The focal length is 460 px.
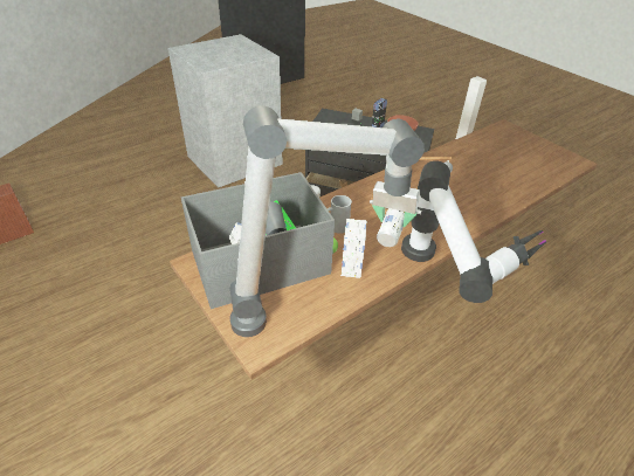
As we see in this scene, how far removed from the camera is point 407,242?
59.34 inches

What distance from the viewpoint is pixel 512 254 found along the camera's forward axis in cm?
125.1

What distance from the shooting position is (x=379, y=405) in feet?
6.297

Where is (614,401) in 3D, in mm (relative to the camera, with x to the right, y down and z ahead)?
(1291, 709, 1948)

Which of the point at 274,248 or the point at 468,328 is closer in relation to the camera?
the point at 274,248

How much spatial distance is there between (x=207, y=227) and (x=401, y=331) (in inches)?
45.98

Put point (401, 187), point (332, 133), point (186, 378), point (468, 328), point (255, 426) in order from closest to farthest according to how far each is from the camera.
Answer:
point (332, 133) → point (401, 187) → point (255, 426) → point (186, 378) → point (468, 328)

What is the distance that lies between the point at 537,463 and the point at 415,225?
44.01 inches

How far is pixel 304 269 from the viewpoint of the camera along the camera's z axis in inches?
54.25

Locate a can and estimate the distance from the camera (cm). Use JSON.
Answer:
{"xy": [391, 228], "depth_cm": 111.7}

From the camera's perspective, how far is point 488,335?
2.197 metres

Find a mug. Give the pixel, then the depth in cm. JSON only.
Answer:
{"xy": [340, 212], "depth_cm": 152.4}

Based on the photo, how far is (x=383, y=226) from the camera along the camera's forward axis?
1133 mm

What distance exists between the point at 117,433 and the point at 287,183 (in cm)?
120.8

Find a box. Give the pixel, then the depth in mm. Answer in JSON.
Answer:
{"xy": [353, 248], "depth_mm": 1351}

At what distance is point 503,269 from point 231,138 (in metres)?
2.076

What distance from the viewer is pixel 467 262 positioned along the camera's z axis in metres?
1.221

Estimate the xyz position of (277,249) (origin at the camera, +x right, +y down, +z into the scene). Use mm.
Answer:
(-109, 32, 1280)

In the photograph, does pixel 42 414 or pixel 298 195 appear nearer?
pixel 298 195

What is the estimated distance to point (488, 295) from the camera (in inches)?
47.03
